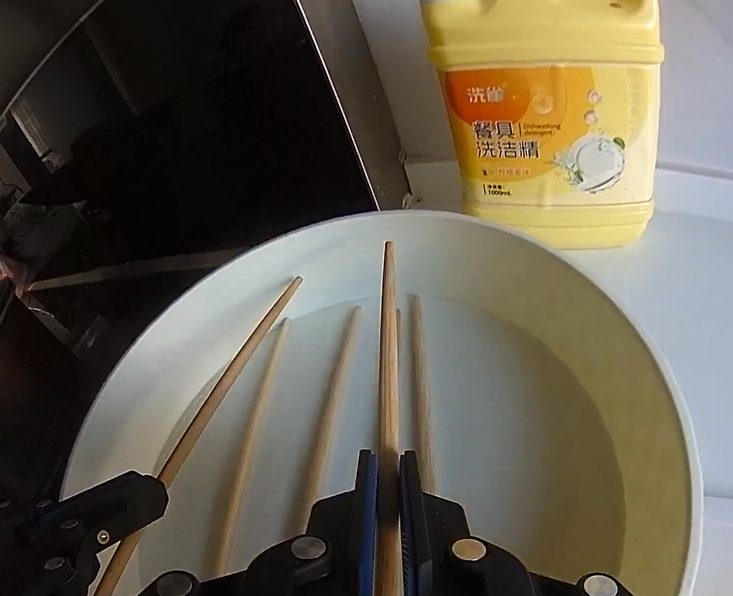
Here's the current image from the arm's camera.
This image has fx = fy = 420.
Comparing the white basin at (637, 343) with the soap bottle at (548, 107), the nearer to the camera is the white basin.
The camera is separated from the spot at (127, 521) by 11.7 centimeters.
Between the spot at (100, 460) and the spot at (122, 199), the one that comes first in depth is the spot at (100, 460).
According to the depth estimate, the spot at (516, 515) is 15.2 centimeters from the camera.
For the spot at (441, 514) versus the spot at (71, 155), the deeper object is the spot at (71, 155).
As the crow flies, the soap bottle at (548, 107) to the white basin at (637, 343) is 14.5 centimeters.
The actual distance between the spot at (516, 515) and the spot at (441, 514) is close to 9.4 centimeters.
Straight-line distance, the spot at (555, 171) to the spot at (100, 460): 31.8 centimeters.
